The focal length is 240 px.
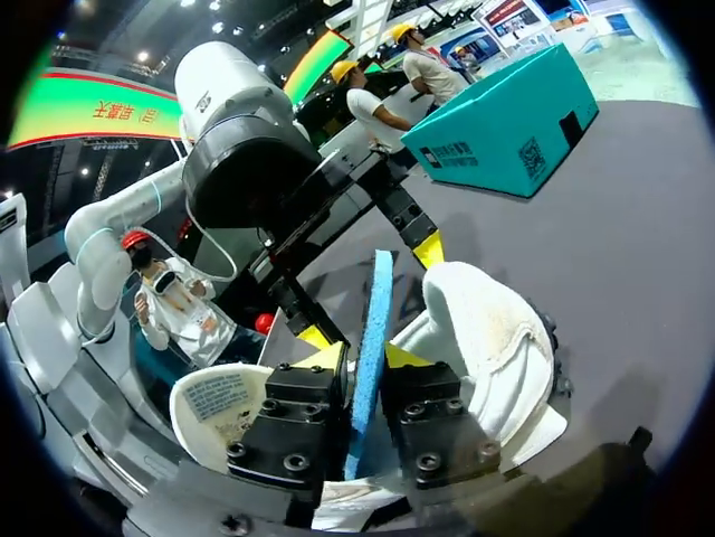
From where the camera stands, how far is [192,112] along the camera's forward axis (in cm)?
14.1

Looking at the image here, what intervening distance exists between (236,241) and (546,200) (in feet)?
9.096

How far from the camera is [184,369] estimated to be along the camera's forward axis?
1.471m

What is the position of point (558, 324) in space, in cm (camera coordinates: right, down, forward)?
(14.3, 4.9, 12.5)

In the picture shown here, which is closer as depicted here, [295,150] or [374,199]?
[295,150]

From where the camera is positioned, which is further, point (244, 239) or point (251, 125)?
point (244, 239)

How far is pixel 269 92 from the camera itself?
0.150m

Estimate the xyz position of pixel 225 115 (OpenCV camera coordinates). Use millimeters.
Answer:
(-107, -110, 137)

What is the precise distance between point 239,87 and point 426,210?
0.410 m

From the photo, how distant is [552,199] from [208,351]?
144.9 centimetres

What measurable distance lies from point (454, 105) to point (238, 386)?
0.700 meters

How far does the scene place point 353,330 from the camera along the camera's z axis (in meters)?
0.335

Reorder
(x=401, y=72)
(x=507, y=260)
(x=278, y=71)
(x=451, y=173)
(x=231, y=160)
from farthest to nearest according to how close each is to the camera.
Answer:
(x=278, y=71) → (x=401, y=72) → (x=451, y=173) → (x=507, y=260) → (x=231, y=160)

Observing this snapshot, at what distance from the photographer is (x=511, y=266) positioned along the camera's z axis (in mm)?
203

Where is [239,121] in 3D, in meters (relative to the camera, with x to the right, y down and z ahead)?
(-0.064, -0.071, 0.097)

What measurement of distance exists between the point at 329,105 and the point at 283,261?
104.04 inches

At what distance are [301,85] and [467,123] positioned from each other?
6.819 m

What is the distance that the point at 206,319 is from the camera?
106.4 cm

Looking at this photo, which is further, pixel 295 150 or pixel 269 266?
pixel 269 266

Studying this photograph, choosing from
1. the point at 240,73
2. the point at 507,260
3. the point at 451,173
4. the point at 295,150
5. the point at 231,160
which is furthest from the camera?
the point at 451,173

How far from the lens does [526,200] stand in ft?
0.807

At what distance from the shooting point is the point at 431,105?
2.175 metres

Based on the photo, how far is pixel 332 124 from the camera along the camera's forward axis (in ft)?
7.631
